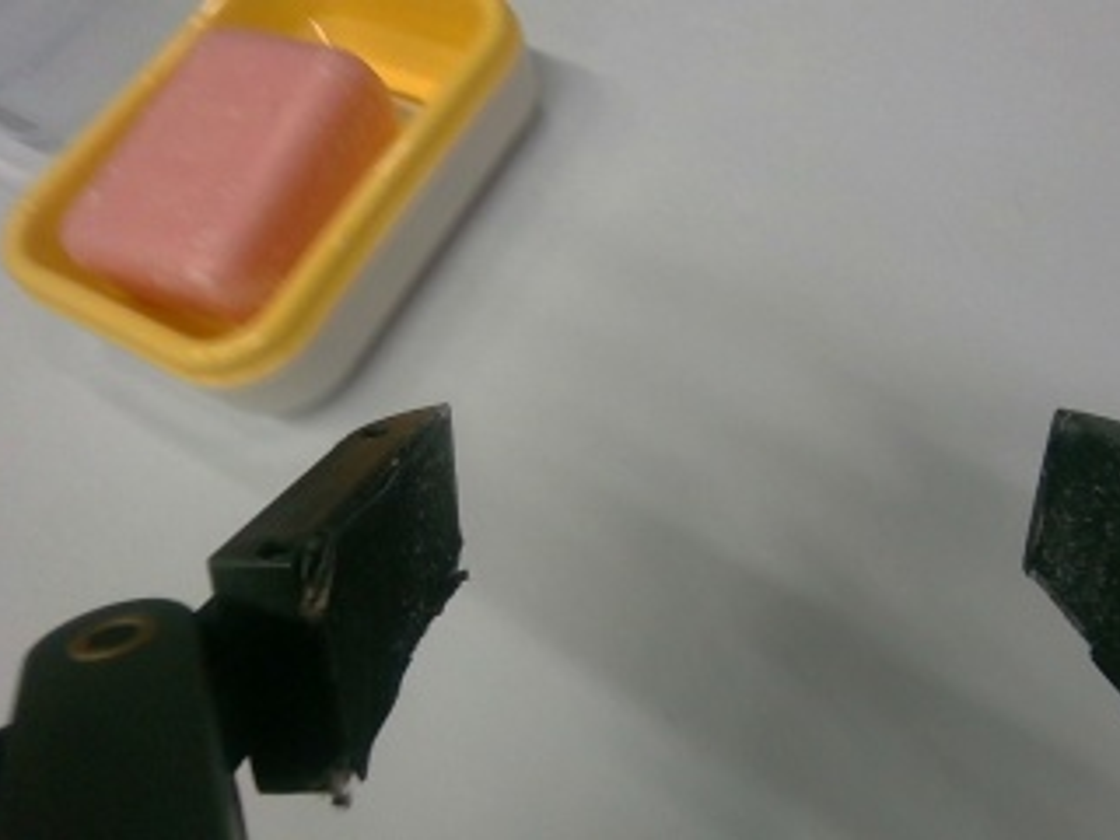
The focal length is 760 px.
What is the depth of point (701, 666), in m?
0.17
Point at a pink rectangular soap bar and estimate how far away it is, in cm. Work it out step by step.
Position in the image: (239, 162)
Edge pixels: (134, 297), (326, 47)
Size in pixels = √((326 - 134)² + (297 - 47)²) = 315 px
Physical size ≈ 7.9 cm
Distance = focal length · physical size / size in pixels = 760 · 7.9 / 315 = 19.1 cm
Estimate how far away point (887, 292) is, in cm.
19.7
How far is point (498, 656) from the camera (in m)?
0.17
